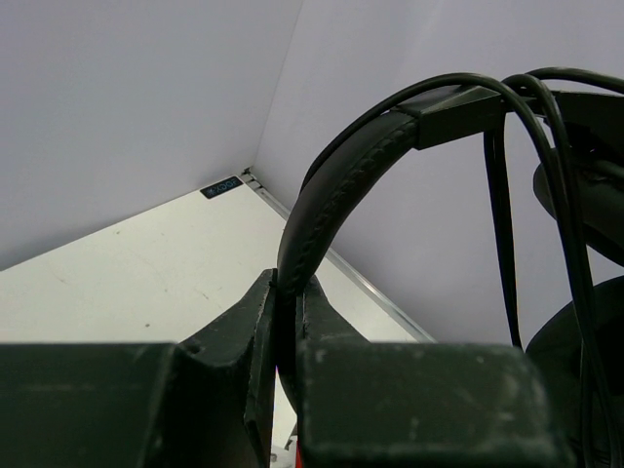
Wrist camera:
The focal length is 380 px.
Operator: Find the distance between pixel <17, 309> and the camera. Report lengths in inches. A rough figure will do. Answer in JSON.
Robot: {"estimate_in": 23}
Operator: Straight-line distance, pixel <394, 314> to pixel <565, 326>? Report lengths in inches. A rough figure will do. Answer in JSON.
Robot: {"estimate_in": 27}
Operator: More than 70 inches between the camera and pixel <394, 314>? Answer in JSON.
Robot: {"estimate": false}
